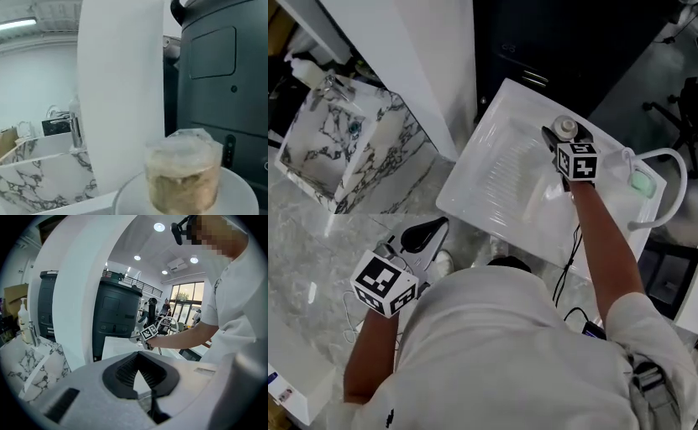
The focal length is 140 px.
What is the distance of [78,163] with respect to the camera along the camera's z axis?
534 mm

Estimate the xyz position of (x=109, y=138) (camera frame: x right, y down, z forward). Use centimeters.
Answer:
(-7.2, 8.7, 40.7)

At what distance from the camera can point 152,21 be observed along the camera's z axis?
0.427 metres

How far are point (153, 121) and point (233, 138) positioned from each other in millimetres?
251

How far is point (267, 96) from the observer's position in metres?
0.188

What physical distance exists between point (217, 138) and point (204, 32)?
0.305 metres

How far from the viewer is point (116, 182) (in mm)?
412

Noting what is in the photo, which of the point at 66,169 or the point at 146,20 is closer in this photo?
the point at 146,20

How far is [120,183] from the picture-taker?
0.416m

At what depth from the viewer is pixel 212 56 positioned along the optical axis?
323 mm

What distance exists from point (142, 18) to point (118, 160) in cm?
43.3

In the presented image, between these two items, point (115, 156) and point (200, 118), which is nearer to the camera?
point (200, 118)

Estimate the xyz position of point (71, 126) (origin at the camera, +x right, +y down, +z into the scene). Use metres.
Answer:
(-0.330, 0.085, 0.749)

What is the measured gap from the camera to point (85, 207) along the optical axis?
23.4 centimetres

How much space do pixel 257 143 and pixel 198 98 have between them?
210mm

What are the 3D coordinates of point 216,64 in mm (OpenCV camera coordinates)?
(197, -121, 309)

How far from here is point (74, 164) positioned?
53.0cm

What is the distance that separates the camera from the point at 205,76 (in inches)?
13.56

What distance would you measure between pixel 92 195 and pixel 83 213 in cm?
38.8

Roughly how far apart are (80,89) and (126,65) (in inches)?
5.50

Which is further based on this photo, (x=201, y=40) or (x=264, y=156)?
(x=201, y=40)

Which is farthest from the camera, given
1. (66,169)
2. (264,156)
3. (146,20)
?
(66,169)

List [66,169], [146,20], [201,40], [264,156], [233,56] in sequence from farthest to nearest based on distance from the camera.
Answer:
1. [66,169]
2. [146,20]
3. [201,40]
4. [233,56]
5. [264,156]
